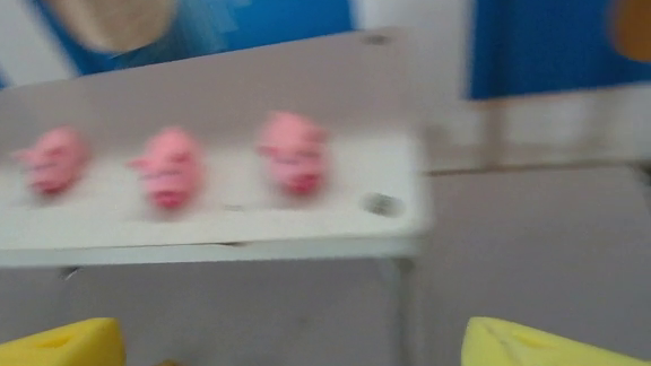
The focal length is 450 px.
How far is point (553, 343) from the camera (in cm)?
7.8
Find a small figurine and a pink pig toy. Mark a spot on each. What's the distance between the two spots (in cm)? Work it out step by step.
Small figurine: pixel (57, 159), depth ≈ 27.7 cm
Pink pig toy: pixel (170, 164), depth ≈ 23.8 cm
Offset in the image plane ≈ 8.2 cm
Depth offset = 27.7 - 23.8 = 3.9 cm
Distance = √(offset in the image plane² + depth offset²) = √(8.2² + 3.9²) = 9.1 cm
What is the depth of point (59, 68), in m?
0.65
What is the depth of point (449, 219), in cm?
61.9
